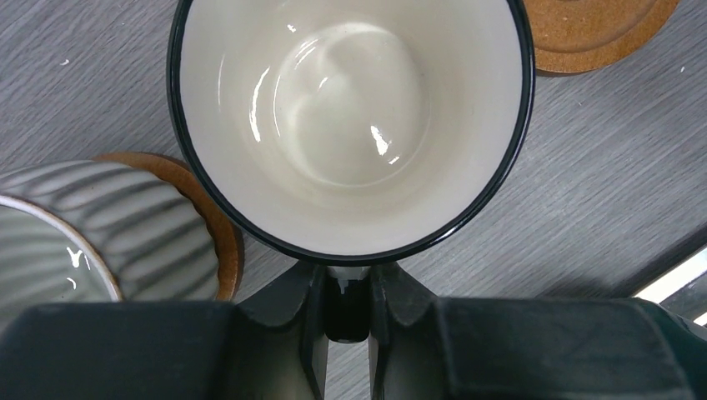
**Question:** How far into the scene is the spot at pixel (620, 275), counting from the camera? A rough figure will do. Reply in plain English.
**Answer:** The spot at pixel (620, 275) appears at a camera distance of 197 mm.

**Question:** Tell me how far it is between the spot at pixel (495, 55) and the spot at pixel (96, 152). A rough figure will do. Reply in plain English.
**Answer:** The estimated distance from the spot at pixel (96, 152) to the spot at pixel (495, 55) is 201 mm.

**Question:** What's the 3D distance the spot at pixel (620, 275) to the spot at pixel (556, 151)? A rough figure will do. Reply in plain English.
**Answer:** The Euclidean distance from the spot at pixel (620, 275) to the spot at pixel (556, 151) measures 79 mm.

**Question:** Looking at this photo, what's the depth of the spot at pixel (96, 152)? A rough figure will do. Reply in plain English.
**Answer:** Measured from the camera, the spot at pixel (96, 152) is 191 mm away.

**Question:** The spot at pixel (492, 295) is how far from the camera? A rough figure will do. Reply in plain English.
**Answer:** The photo places the spot at pixel (492, 295) at a depth of 200 mm.

